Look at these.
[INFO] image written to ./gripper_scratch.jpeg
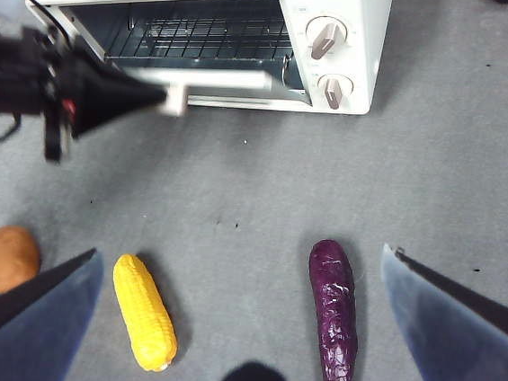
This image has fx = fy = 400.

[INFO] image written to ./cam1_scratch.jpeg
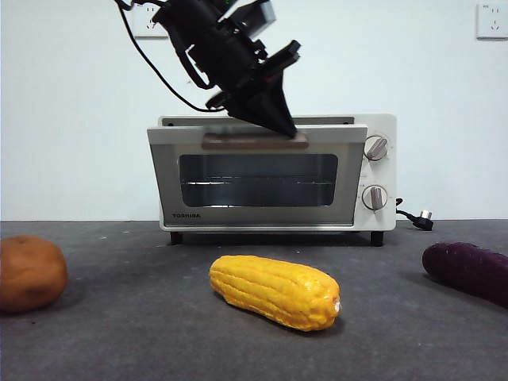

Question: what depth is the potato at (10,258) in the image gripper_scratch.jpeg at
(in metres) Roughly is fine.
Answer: 0.48 m

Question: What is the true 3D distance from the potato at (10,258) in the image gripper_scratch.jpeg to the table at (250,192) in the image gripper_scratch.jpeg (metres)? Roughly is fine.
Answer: 0.30 m

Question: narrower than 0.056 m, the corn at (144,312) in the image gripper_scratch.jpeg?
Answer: yes

